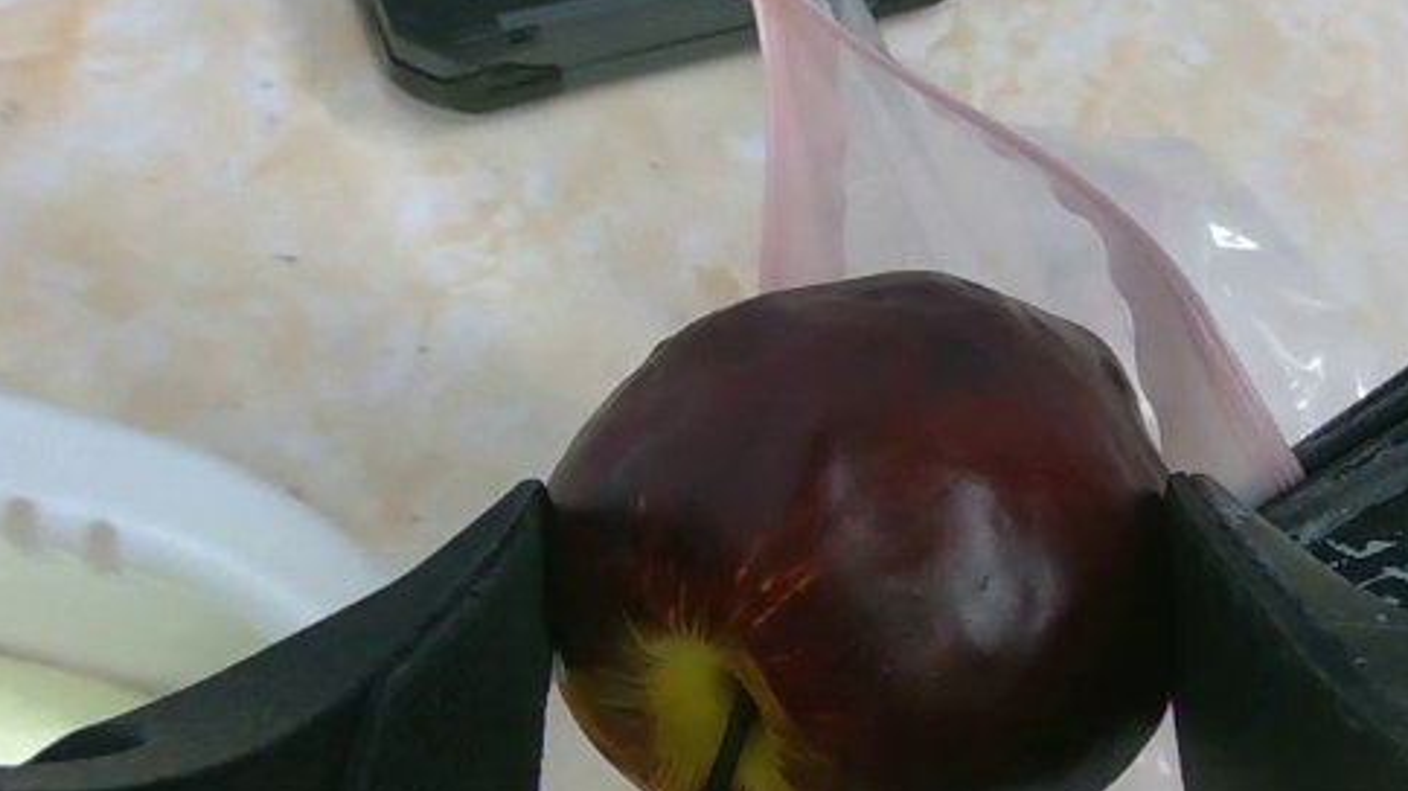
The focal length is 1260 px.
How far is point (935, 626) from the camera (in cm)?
11.6
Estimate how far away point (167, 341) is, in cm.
33.9
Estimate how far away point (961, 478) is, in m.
0.120
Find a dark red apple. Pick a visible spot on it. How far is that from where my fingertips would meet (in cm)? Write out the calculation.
Where the fingertips would meet: at (876, 507), depth ≈ 14.9 cm
Dark red apple: at (859, 588), depth ≈ 11.6 cm
Ahead = object depth - fingertip depth = 11.6 - 14.9 = -3.3 cm
Right of the fingertips ≈ -0.2 cm
Down from the fingertips ≈ 0.3 cm
Distance = √(ahead² + right² + down²) = √((-3.3)² + (-0.2)² + 0.3²) = 3.3 cm
